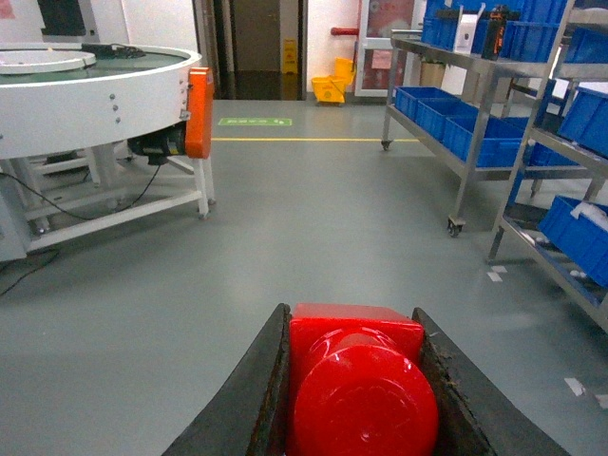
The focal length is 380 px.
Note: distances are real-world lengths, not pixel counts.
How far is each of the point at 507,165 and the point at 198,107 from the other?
63.30 inches

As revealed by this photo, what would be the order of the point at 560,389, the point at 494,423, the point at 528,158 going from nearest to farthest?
1. the point at 494,423
2. the point at 560,389
3. the point at 528,158

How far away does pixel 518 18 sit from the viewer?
75.30 inches

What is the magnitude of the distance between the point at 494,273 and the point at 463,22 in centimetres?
140.3

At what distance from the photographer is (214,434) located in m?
0.060

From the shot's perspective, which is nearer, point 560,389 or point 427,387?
point 427,387

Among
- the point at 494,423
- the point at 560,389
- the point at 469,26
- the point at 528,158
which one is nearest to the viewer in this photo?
the point at 494,423

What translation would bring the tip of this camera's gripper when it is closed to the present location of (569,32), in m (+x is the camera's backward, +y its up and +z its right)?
(-1.286, 0.772, 0.940)

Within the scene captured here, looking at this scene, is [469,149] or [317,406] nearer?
[317,406]

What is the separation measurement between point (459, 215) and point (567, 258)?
1.811ft

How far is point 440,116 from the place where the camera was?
7.592 ft

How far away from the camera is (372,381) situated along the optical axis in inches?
2.77

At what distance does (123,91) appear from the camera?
1.503m

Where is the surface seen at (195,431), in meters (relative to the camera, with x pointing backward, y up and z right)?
(-0.061, -0.031, -0.018)

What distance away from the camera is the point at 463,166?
6.557ft

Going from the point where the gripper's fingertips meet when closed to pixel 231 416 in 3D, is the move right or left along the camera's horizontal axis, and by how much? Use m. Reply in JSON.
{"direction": "left", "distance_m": 0.022}

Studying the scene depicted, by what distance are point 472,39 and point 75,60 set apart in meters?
2.106

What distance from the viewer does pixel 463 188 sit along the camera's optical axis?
2002mm

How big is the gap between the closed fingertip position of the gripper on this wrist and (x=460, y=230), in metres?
2.191

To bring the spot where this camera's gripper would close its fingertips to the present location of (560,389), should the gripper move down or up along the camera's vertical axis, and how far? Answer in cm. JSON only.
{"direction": "down", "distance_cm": 49.9}

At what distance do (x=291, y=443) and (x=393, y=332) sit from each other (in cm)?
3.5

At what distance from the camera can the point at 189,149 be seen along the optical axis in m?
1.859

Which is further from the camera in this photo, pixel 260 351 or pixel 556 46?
pixel 556 46

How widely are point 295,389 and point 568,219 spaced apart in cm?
179.0

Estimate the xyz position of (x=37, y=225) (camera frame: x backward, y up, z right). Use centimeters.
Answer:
(-203.7, 6.3, -145.8)

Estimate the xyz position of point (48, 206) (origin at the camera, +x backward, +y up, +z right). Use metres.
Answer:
(-1.982, 0.160, -1.360)

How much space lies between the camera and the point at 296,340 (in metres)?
0.087
